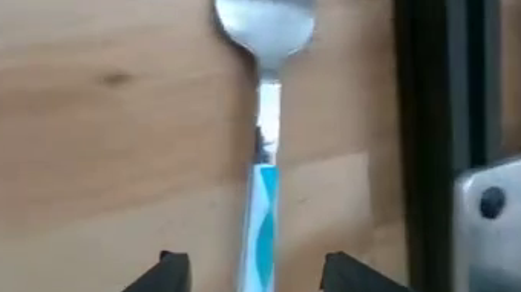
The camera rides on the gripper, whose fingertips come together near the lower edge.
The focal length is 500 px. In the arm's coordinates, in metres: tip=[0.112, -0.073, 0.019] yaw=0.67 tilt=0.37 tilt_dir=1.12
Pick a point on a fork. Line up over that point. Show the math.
Fork: at (255, 227)
Going straight down, the gripper lands at: (218, 238)
Error right in the image ≈ 0.010 m
Error up in the image ≈ 0.003 m
Image right, in the arm's axes = (cos(yaw), sin(yaw)) = (cos(0.67), sin(0.67)) = (0.784, 0.621)
Image up, in the arm's axes = (-sin(yaw), cos(yaw)) = (-0.621, 0.784)
Move = error right × image right + error up × image up = 0.010 × (0.784, 0.621) + 0.003 × (-0.621, 0.784) = (0.006, 0.009) m
Target = tip + move = (0.112, -0.073) + (0.006, 0.009) = (0.118, -0.064) m
Distance to move = √(0.006² + 0.009²) = 0.011 m
Lined up to begin with (within 0.02 m)? 0.011 < 0.02, so yes
